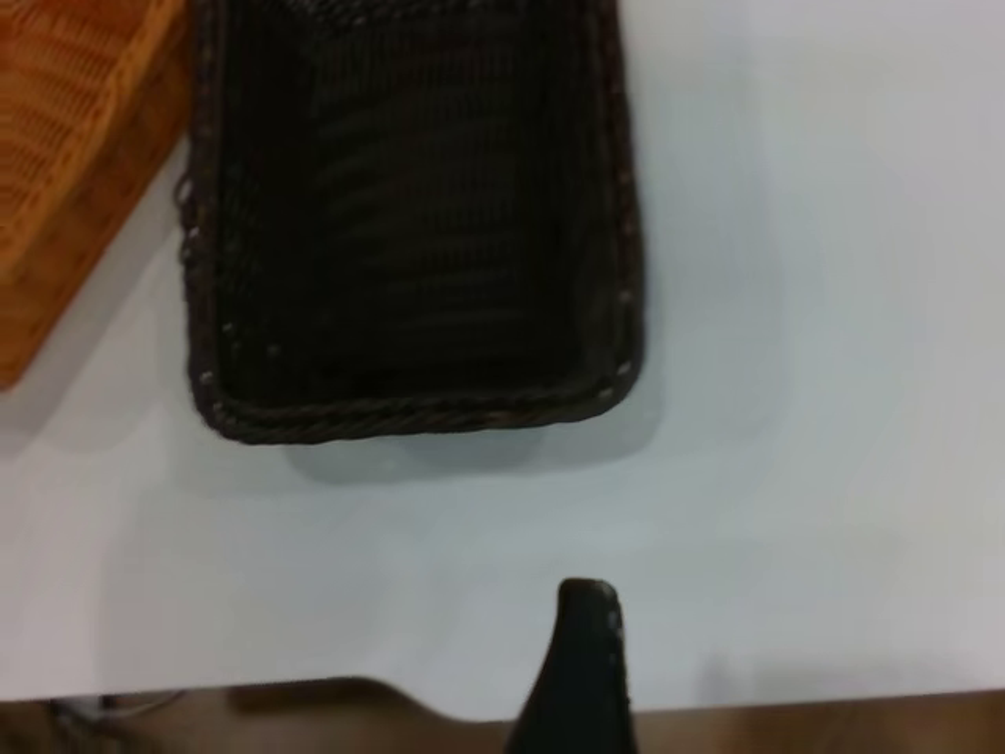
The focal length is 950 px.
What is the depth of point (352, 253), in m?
0.530
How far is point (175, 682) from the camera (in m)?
0.483
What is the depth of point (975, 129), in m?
0.495
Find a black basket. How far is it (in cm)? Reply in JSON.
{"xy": [413, 252], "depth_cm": 52.4}
